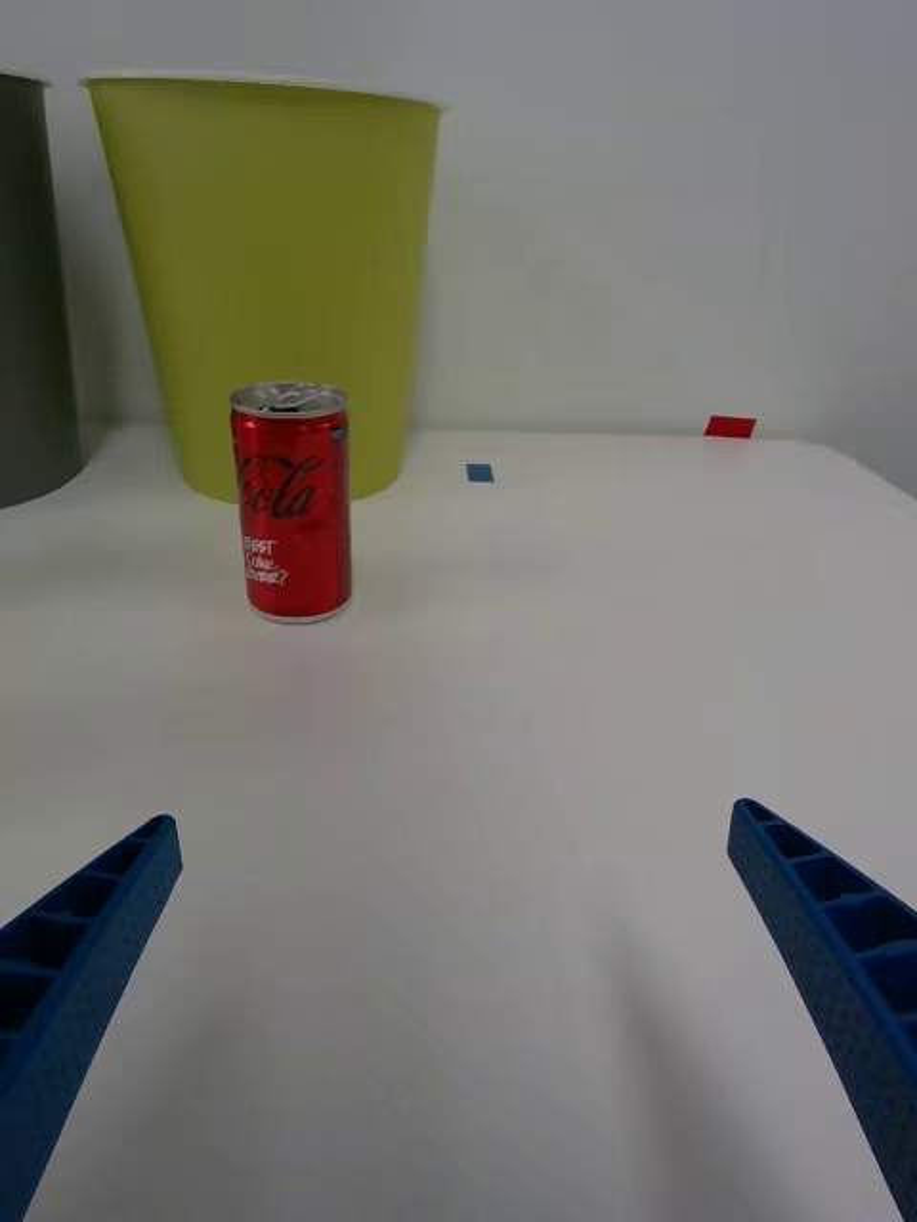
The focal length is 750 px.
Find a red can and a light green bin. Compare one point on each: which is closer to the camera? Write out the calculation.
Red can: at (293, 503), depth ~ 32.8 cm
Light green bin: at (266, 277), depth ~ 40.5 cm
Depths: 32.8 < 40.5
Closer to the camera: red can
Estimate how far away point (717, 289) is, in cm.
60.9
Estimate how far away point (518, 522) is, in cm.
48.7
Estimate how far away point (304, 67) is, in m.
0.500
